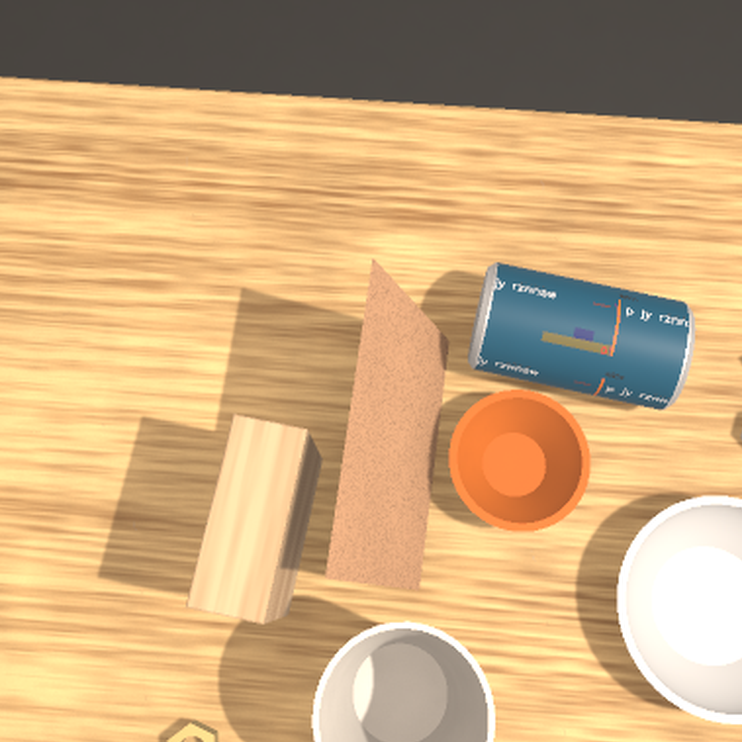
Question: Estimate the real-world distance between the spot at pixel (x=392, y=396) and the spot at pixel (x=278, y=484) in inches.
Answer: 3 in

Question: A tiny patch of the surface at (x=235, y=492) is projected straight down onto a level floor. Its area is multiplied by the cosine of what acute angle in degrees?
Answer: 0°

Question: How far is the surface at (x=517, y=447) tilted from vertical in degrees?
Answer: 90°

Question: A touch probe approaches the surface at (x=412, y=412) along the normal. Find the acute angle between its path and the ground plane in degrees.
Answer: 18°

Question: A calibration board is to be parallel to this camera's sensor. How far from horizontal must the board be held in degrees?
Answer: 12°

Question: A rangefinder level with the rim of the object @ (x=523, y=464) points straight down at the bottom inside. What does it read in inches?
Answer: 1 in

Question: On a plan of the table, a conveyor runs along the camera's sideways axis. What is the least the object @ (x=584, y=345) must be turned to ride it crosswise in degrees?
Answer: 74°

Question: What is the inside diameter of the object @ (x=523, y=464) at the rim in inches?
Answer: 3 in

